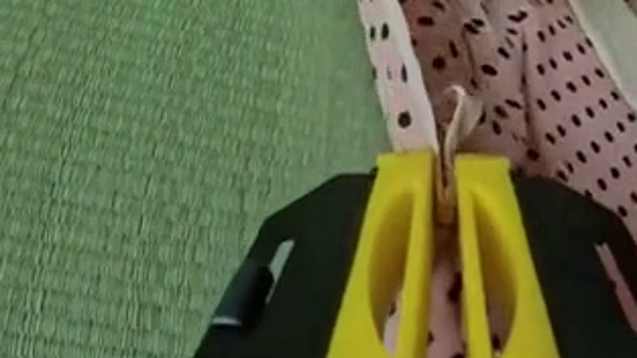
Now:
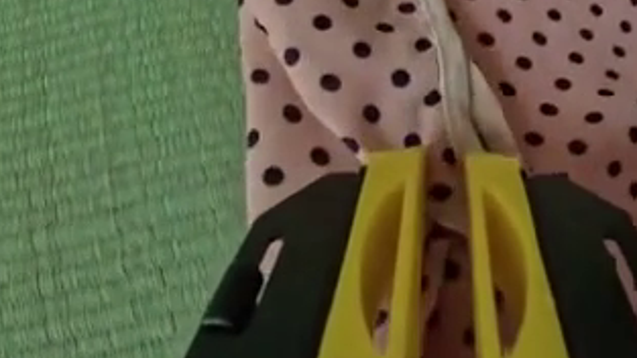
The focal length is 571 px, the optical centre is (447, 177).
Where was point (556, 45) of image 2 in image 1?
out of view
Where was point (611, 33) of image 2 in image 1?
out of view
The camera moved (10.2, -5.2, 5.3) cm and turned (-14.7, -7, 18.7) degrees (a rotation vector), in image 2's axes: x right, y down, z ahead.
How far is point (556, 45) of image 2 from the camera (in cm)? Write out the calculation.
Match in image 1: out of view, so can't triangulate
Estimated depth ≈ 28.3 cm
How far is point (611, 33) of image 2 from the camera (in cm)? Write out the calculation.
Match in image 1: out of view, so can't triangulate
Estimated depth ≈ 29.8 cm
